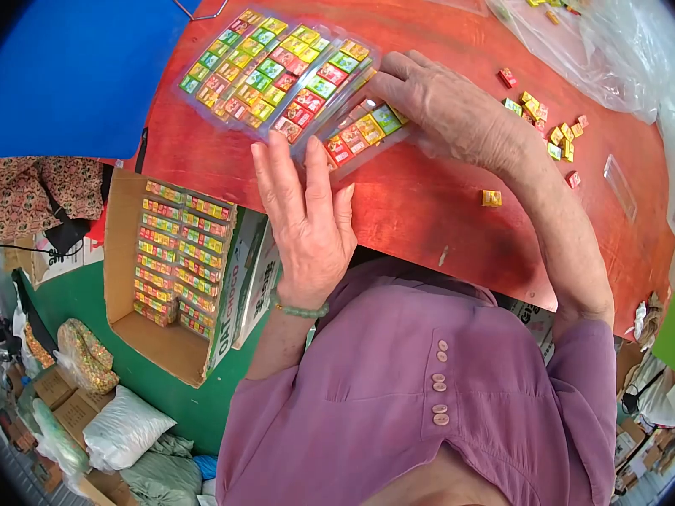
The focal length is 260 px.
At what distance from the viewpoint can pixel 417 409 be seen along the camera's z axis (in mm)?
180

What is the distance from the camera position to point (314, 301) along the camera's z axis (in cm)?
26.9

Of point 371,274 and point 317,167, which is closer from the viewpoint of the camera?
point 317,167

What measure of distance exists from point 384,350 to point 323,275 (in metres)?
0.095

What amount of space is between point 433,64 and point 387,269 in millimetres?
302

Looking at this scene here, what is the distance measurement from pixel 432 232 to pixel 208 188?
0.259 m

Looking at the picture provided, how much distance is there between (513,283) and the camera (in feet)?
0.906

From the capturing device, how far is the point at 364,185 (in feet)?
0.863

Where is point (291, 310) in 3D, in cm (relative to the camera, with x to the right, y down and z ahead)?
(-4.8, 6.0, 26.4)

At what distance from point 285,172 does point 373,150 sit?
81 mm

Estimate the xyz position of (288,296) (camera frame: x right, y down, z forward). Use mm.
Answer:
(-51, 45, 271)

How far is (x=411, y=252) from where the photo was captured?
27.4 centimetres

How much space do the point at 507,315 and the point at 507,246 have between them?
0.276 feet

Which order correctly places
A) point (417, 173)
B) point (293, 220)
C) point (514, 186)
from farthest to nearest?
point (417, 173) → point (293, 220) → point (514, 186)

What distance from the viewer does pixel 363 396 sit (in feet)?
0.671

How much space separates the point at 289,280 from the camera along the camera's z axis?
0.264 metres

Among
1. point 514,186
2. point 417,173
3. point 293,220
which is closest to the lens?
point 514,186

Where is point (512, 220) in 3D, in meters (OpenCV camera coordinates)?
(0.204, -0.038, 0.255)

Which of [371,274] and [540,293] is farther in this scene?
[371,274]

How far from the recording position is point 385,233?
0.271 metres

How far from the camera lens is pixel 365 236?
272mm

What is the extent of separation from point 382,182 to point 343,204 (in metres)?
0.056
